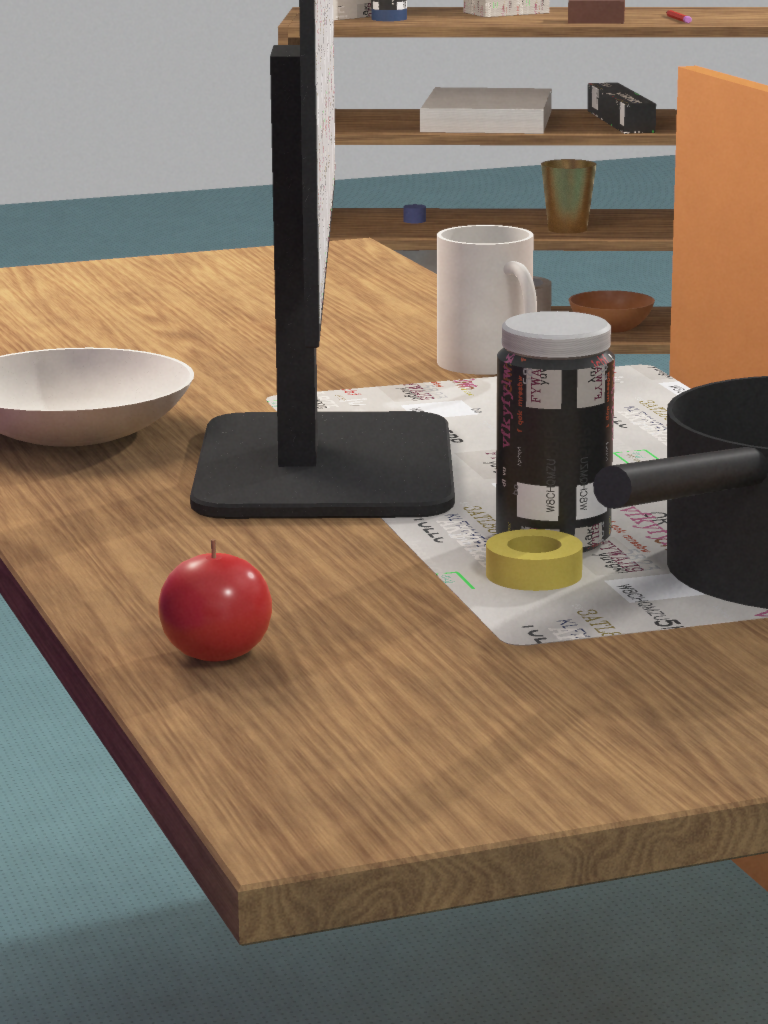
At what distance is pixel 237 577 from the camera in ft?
4.425

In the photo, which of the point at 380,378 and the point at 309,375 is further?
the point at 380,378

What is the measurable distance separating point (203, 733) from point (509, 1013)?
1.108 metres

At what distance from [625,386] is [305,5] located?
0.615 meters

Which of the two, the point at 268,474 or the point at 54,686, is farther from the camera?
the point at 54,686

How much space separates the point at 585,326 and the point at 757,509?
165 millimetres

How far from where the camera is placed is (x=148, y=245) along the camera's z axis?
5564 millimetres

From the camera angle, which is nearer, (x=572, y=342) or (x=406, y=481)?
(x=572, y=342)

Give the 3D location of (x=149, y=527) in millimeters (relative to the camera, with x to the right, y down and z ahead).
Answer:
(-147, 10, 1593)

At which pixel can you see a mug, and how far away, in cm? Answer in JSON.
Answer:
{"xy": [480, 292], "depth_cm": 192.6}

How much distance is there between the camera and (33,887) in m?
2.560

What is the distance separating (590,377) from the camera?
150.0cm

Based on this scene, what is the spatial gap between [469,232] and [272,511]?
45.7 cm

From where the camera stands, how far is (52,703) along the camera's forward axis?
3.029m

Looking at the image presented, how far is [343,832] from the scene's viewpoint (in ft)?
3.816

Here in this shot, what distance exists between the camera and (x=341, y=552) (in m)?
1.544

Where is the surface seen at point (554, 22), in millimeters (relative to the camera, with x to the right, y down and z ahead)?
(227, -653, 3382)

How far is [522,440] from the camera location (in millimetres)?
1513
